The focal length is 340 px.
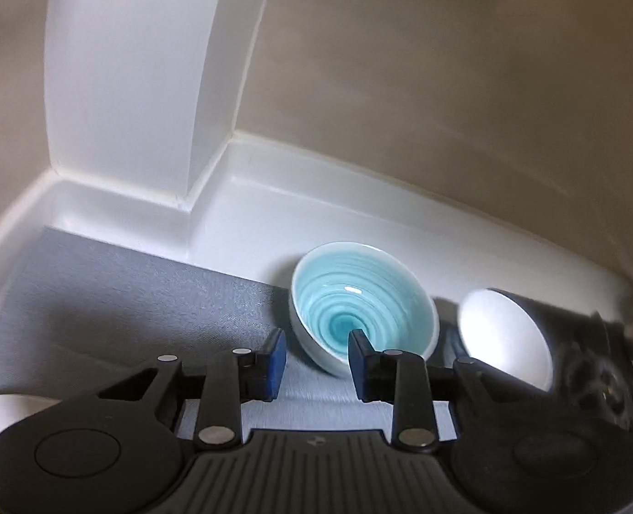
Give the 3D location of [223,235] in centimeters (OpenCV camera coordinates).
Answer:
(-9.1, -2.1, 32.8)

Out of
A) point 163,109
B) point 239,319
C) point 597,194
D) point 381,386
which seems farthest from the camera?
point 597,194

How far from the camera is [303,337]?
0.229m

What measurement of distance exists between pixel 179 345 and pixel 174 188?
12.2cm

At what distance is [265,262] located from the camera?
0.320 metres

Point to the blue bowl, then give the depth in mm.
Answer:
(363, 314), 283 mm

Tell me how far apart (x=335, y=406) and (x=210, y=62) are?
10.21 inches

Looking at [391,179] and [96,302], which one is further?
[391,179]

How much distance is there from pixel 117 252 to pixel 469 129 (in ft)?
1.284

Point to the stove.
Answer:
[612,382]

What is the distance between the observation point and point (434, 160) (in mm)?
387

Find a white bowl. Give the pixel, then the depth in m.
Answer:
(504, 341), 0.296 m

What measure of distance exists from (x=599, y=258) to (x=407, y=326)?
0.508 m

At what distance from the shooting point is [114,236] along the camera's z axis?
26.8 cm

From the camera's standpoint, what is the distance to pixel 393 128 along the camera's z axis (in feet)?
1.186

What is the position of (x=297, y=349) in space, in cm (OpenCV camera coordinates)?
(-1.5, 7.2, 25.9)

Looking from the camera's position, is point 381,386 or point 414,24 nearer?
point 381,386

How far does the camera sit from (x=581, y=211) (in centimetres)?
42.2

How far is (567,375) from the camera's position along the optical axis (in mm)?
321

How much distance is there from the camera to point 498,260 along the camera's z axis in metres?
0.458

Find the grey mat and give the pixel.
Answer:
[114,309]
